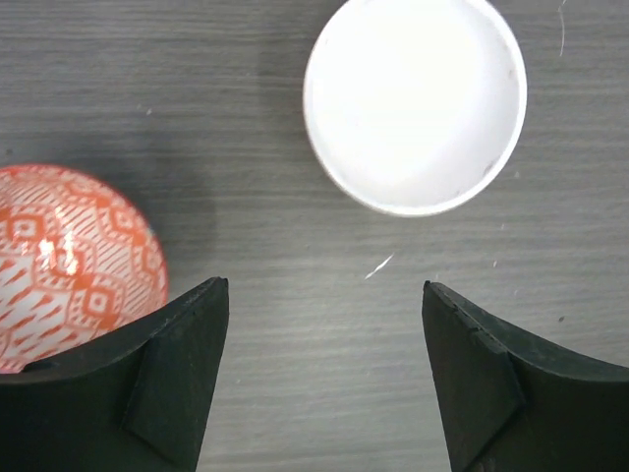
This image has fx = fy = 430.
**Question:** Suppose a half-photo thumbnail must include the part of the white bowl seen at (416, 95). Which half, left or right, should it show?
**Answer:** right

**Question:** Within the frame, could more equal-width items be lined up side by side to the left of the white bowl seen at (416, 95) than to its right?
**Answer:** yes

